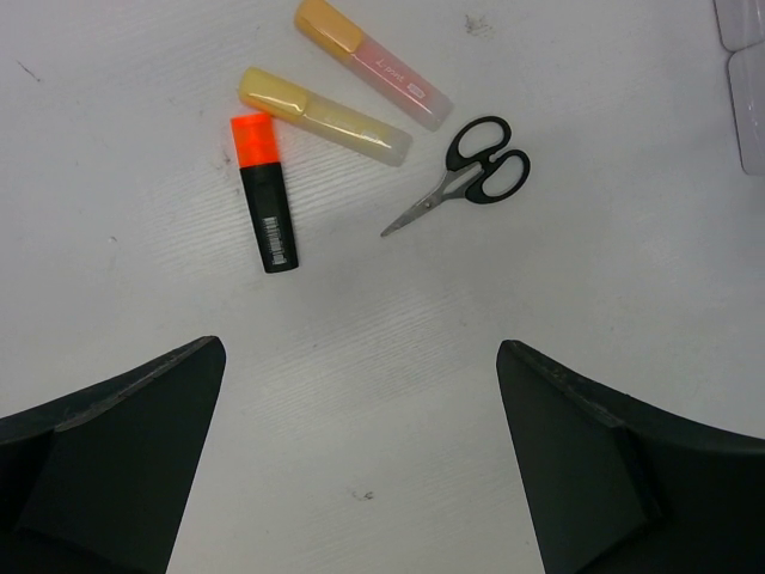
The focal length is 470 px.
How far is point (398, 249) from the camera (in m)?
0.339
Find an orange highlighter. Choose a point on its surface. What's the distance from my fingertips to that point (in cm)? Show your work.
Where the fingertips would meet: pixel (360, 347), depth ≈ 14.9 cm
Orange highlighter: pixel (261, 172), depth ≈ 30.6 cm
Ahead = object depth - fingertip depth = 30.6 - 14.9 = 15.7 cm
Right of the fingertips ≈ -7.1 cm
Down from the fingertips ≈ -9.7 cm
Distance = √(ahead² + right² + down²) = √(15.7² + (-7.1)² + (-9.7)²) = 19.8 cm
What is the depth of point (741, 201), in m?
0.356
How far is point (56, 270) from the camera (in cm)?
32.1
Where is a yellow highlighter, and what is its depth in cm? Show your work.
Pixel: (267, 92)
Edges: (242, 82), (405, 152)
Size in pixels = √((405 - 242)² + (152 - 82)²) = 177 px
True size ≈ 11.6 cm
Depth = focal length · true size / size in pixels = 470 · 11.6 / 177 = 30.8 cm
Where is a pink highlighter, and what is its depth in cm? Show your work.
Pixel: (317, 18)
Edges: (361, 77), (383, 48)
Size in pixels = √((383 - 361)² + (77 - 48)²) = 36 px
True size ≈ 2.4 cm
Depth = focal length · true size / size in pixels = 470 · 2.4 / 36 = 31.3 cm
